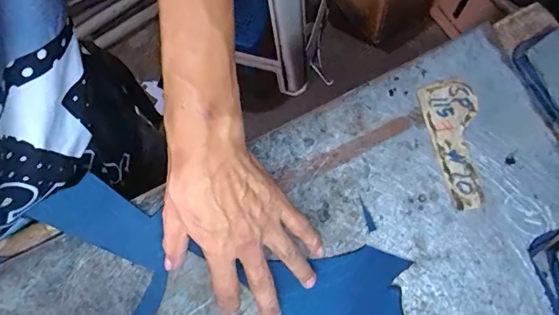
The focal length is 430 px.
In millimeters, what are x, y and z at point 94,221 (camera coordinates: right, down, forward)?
(-168, 58, 387)

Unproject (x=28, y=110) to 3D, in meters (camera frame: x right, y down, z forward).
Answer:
(-0.170, -0.032, 0.289)

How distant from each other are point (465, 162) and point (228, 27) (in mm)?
264

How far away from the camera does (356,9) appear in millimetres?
1387

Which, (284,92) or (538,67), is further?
(284,92)

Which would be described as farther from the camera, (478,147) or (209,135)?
(478,147)

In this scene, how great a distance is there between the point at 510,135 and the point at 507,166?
3.2 cm

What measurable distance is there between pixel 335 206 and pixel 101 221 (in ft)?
0.71

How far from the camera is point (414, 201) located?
1.338 ft

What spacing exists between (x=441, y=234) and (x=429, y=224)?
0.046ft

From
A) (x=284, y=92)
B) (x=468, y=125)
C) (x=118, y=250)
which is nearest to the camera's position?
(x=118, y=250)

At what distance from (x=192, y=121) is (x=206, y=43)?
0.06 metres

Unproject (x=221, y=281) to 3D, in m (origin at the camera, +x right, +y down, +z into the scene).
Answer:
(-0.045, 0.097, 0.334)

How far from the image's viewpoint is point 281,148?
0.42 metres

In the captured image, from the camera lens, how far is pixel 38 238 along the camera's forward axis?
395mm

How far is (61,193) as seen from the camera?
15.13 inches

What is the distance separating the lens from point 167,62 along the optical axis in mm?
292

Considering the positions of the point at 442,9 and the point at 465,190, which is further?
the point at 442,9

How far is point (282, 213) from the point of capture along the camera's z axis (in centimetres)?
34.3

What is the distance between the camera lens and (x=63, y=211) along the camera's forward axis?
0.38 meters

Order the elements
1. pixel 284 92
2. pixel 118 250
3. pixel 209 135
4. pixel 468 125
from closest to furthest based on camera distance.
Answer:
pixel 209 135
pixel 118 250
pixel 468 125
pixel 284 92

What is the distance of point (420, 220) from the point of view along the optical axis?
403mm

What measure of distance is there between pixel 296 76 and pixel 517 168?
3.307 ft
